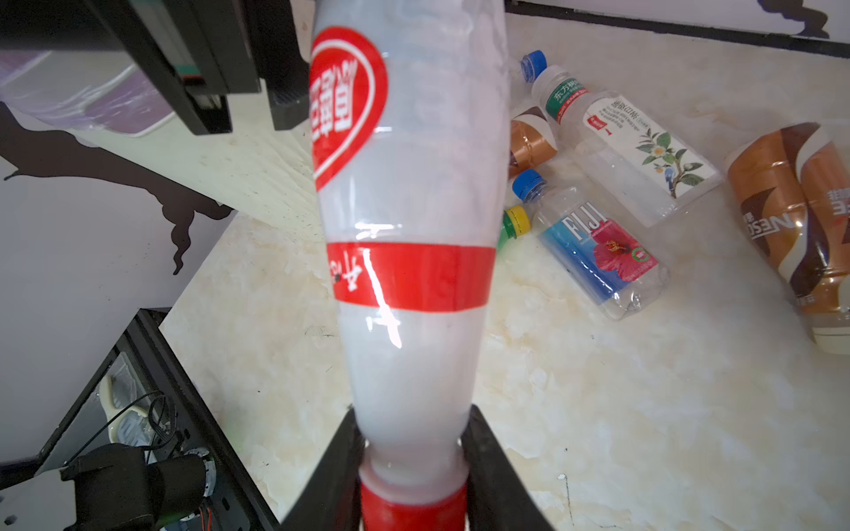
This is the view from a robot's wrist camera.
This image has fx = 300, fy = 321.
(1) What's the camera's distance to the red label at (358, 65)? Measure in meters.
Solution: 0.050 meters from the camera.
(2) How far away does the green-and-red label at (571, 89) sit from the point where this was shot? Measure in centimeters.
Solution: Roughly 32.6 centimeters from the viewpoint.
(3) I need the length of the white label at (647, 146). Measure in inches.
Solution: 4.6 inches end to end.
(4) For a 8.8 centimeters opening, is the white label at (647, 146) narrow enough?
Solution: yes
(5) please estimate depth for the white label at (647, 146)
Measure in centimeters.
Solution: 27.1 centimeters from the camera.
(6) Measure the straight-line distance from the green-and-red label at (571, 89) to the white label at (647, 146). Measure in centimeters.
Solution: Estimated: 10.3 centimeters.
